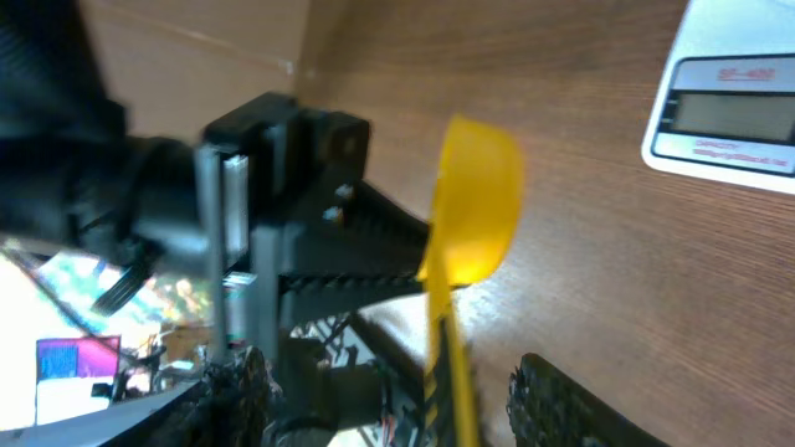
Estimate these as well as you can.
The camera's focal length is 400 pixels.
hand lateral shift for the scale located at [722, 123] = right by 17.5 centimeters
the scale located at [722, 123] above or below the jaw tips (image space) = above
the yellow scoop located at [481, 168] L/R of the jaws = right
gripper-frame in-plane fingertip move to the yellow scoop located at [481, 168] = right by 2.9 centimeters / up by 3.2 centimeters
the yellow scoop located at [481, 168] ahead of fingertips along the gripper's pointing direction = 5.9 centimeters
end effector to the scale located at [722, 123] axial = 14.6 centimeters
